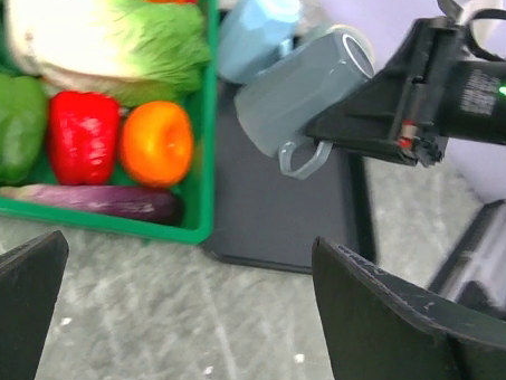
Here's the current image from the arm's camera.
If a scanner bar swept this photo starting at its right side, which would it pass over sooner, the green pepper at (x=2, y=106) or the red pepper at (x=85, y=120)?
the red pepper
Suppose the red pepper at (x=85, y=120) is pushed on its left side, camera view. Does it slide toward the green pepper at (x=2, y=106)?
no
